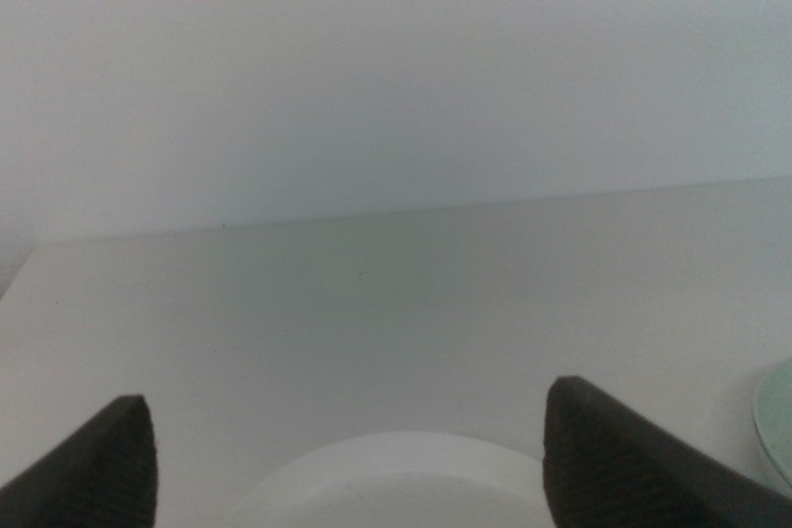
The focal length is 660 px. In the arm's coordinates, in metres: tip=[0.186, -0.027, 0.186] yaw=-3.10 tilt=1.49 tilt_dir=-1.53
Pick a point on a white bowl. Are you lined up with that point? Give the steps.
White bowl: at (393, 477)
Going straight down, the gripper lands: below the image
Gap right in the image ≈ 0.027 m
Gap up in the image ≈ 0.171 m
Image right, in the arm's axes = (cos(yaw), sin(yaw)) = (cos(-3.10), sin(-3.10)) = (-0.999, -0.042)
Image up, in the arm's axes = (-sin(yaw), cos(yaw)) = (0.042, -0.999)
Move = gap right · image right + gap up · image up = 0.027 · (-0.999, -0.042) + 0.171 · (0.042, -0.999) = (-0.020, -0.172) m
New position = tip + move = (0.186, -0.027) + (-0.020, -0.172) = (0.166, -0.199) m
Distance to move = √((-0.020)² + (-0.172)²) = 0.173 m
Lined up (within 0.02 m)? 0.173 ≥ 0.02, so no
